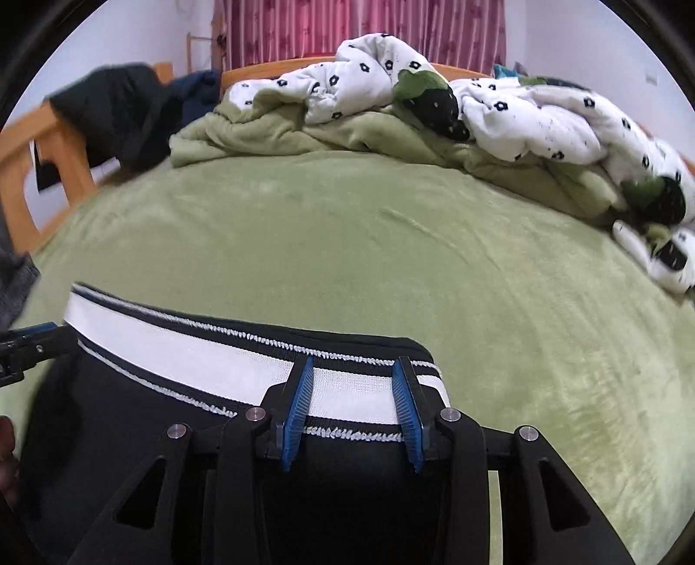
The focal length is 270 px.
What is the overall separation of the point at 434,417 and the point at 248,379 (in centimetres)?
8.0

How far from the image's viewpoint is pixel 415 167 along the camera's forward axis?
0.47 meters

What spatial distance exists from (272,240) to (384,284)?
137 millimetres

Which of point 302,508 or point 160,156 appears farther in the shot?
point 160,156

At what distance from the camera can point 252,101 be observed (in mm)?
499

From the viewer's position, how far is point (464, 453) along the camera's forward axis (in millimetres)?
61

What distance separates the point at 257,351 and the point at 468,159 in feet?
1.72

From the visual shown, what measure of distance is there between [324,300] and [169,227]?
283 millimetres

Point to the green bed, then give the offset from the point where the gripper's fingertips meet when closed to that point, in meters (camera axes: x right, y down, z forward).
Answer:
[347, 243], offset (-0.006, -0.093, 0.150)

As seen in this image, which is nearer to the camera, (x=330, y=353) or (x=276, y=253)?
(x=330, y=353)

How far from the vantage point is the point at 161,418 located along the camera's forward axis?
3.85 inches

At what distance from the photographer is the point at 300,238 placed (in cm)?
28.4

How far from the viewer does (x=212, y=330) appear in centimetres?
12.3

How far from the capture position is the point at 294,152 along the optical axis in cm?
51.8

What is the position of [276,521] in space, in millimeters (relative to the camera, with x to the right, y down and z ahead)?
(-30, 89, 75)

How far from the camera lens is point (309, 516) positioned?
0.08 m

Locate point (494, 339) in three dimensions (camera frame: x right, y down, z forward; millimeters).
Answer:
(116, 35, 195)

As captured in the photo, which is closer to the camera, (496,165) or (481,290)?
(481,290)
